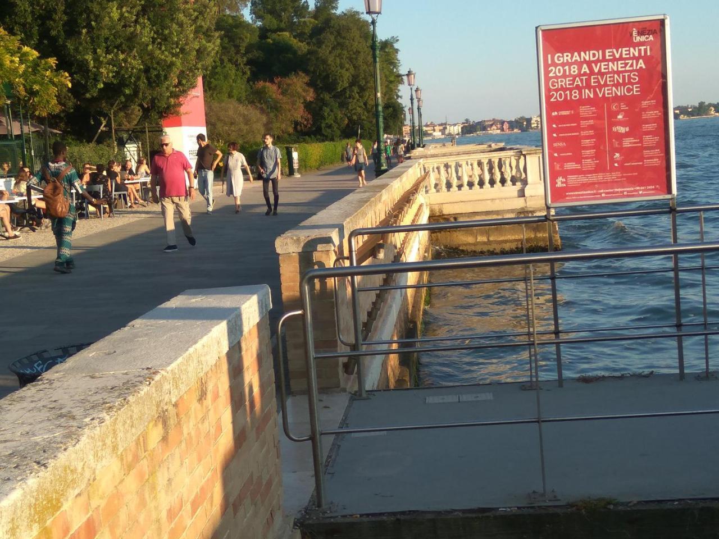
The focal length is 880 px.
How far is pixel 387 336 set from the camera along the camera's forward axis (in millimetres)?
9008

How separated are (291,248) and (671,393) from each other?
2748mm

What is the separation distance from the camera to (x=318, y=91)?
78.2 m

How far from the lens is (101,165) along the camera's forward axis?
22516 millimetres

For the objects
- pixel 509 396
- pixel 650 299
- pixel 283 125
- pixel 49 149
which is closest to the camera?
pixel 509 396

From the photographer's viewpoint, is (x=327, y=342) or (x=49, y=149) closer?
(x=327, y=342)

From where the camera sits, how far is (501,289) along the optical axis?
1773 centimetres

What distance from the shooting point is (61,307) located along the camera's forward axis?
1012 cm

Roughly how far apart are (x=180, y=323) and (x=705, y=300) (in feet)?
14.0

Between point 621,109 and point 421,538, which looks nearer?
point 421,538

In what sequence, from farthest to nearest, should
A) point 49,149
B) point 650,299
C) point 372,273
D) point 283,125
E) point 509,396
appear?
point 283,125 → point 49,149 → point 650,299 → point 509,396 → point 372,273

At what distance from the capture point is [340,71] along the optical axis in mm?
77312

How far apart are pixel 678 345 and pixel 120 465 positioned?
469cm

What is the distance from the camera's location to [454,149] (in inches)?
1887

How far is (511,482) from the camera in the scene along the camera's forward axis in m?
4.55

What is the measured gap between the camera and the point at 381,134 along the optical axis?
1178 inches

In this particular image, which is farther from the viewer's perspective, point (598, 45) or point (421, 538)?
point (598, 45)

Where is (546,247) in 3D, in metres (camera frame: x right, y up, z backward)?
(5.36, 0.64, -25.33)

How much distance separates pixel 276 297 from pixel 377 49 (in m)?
19.5

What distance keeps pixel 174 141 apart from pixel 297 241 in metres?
32.7

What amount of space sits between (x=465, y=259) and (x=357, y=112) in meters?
76.3

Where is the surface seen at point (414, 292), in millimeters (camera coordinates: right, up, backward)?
(871, -371, -14031)

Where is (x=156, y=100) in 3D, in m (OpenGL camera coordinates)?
(-7.15, 5.94, -31.06)
